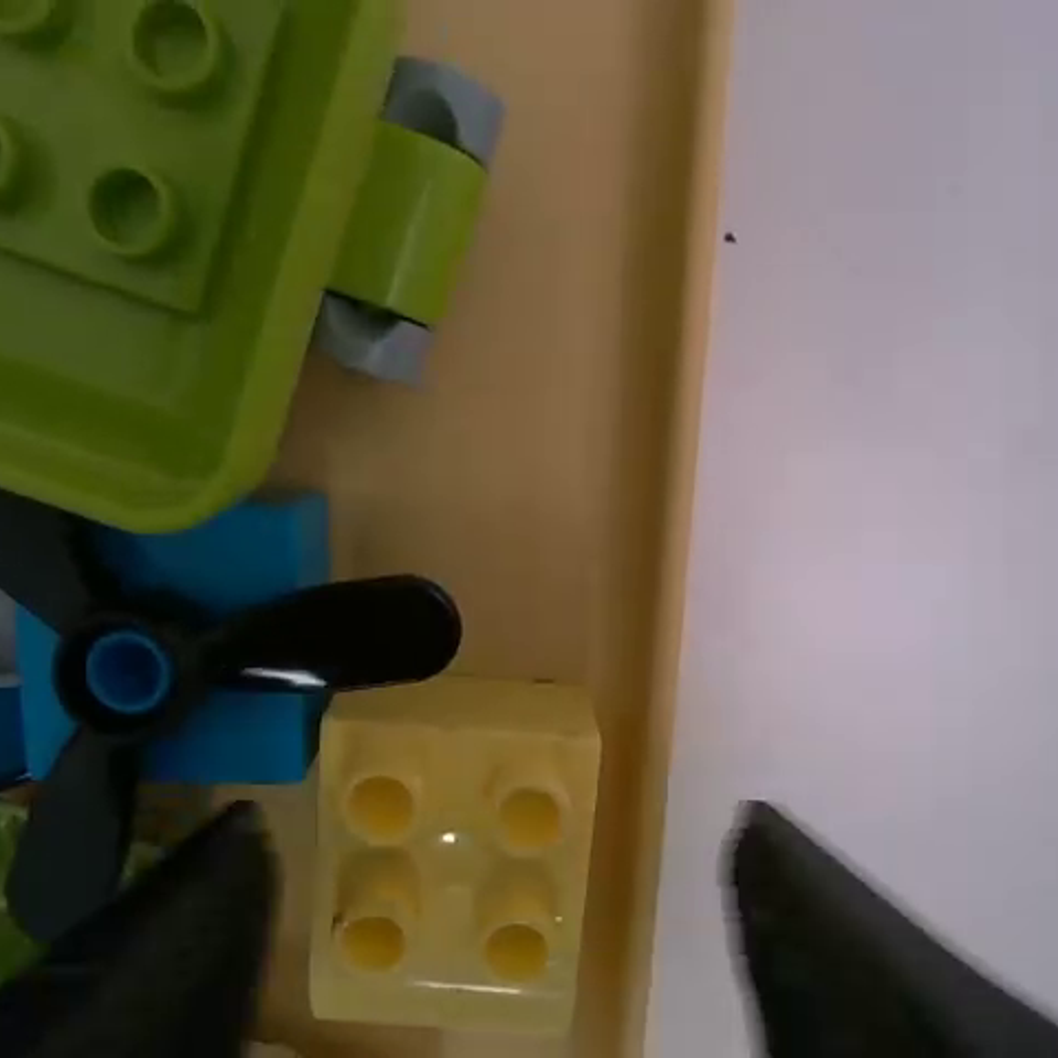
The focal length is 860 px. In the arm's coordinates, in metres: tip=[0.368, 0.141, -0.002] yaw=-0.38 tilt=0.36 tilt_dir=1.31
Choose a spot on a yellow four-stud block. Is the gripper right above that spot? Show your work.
Yellow four-stud block: at (457, 858)
Spot straight below the gripper: (498, 841)
Offset right in the picture ~ -0.006 m
Offset up in the picture ~ -0.002 m
Picture right, in the arm's axes = (cos(yaw), sin(yaw)) = (cos(-0.38), sin(-0.38)) = (0.929, -0.371)
Picture up, in the arm's axes = (-sin(yaw), cos(yaw)) = (0.371, 0.929)
Move = offset right * picture right + offset up * picture up = -0.006 * (0.929, -0.371) + (-0.002) * (0.371, 0.929) = (-0.006, 0.000) m
New position = tip + move = (0.368, 0.141) + (-0.006, 0.000) = (0.362, 0.141) m
Distance to move = sqrt((-0.006)**2 + 0.000**2) = 0.006 m
Lined up (within 0.02 m)? 0.006 < 0.02, so yes
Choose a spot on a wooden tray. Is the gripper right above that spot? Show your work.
Wooden tray: at (695, 331)
Spot straight below the gripper: (498, 841)
Offset right in the picture ~ 0.024 m
Offset up in the picture ~ 0.059 m
Picture right, in the arm's axes = (cos(yaw), sin(yaw)) = (cos(-0.38), sin(-0.38)) = (0.929, -0.371)
Picture up, in the arm's axes = (-sin(yaw), cos(yaw)) = (0.371, 0.929)
Move = offset right * picture right + offset up * picture up = 0.024 * (0.929, -0.371) + 0.059 * (0.371, 0.929) = (0.044, 0.046) m
New position = tip + move = (0.368, 0.141) + (0.044, 0.046) = (0.412, 0.187) m
Distance to move = sqrt(0.044**2 + 0.046**2) = 0.064 m
Lined up (within 0.02 m)? 0.064 >= 0.02, so no
